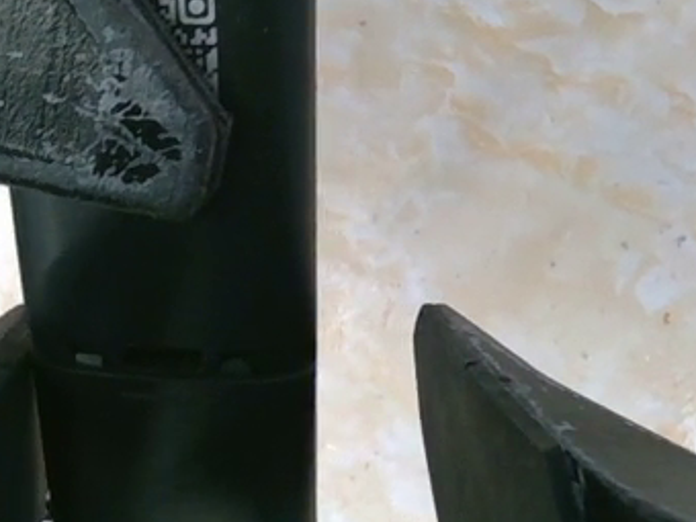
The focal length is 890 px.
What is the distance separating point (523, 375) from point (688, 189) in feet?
0.803

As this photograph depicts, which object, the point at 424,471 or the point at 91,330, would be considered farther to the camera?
the point at 424,471

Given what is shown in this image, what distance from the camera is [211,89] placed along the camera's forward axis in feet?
0.319

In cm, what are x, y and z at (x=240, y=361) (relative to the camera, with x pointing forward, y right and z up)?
(11.4, -1.4, -1.3)

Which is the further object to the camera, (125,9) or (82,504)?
(82,504)

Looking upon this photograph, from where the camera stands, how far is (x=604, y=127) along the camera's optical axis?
334mm

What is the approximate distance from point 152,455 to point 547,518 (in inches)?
2.15

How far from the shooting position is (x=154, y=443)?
117 millimetres

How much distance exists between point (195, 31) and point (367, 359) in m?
0.271

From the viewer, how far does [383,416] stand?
1.177ft

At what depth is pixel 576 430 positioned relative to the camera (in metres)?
0.094

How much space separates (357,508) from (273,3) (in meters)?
0.295

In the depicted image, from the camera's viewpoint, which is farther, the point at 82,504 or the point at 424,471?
the point at 424,471

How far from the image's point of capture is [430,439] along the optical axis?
0.140 metres

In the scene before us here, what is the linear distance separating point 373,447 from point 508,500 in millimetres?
265

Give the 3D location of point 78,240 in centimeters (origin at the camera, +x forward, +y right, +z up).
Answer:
(10.7, -3.3, 0.3)

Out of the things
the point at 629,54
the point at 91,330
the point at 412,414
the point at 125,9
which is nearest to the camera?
the point at 125,9

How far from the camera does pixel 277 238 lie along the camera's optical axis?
11.0cm

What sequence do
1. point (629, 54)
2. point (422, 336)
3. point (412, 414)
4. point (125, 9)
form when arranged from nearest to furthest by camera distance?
point (125, 9), point (422, 336), point (629, 54), point (412, 414)

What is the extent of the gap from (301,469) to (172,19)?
0.066 metres

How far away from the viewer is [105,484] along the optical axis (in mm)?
121

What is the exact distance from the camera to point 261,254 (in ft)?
0.358

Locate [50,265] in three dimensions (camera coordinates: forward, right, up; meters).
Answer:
(0.110, -0.038, -0.001)
